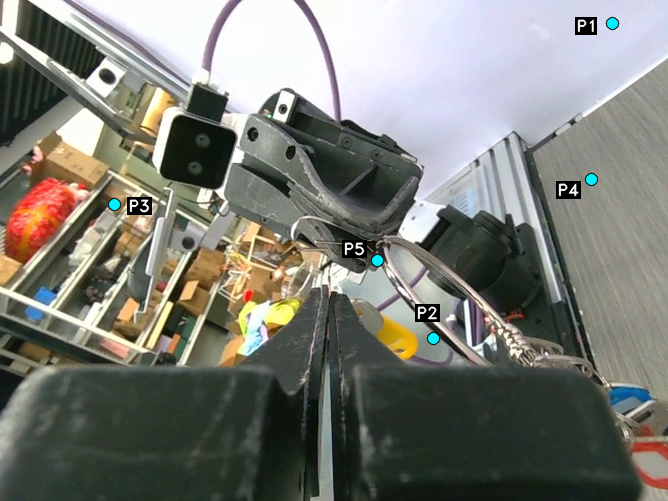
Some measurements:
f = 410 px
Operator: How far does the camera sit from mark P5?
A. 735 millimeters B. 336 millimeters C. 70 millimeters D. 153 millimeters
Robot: D.
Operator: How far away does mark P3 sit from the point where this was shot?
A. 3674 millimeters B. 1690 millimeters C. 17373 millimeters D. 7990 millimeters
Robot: A.
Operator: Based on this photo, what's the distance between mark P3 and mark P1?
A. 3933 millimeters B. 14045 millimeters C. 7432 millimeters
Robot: A.
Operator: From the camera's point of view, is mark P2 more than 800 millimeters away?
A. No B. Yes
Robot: A.
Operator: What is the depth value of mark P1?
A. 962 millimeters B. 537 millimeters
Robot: B.
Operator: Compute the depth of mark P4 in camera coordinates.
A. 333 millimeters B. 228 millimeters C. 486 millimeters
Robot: C.
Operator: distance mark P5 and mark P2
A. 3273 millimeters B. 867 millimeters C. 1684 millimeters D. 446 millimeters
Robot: D.
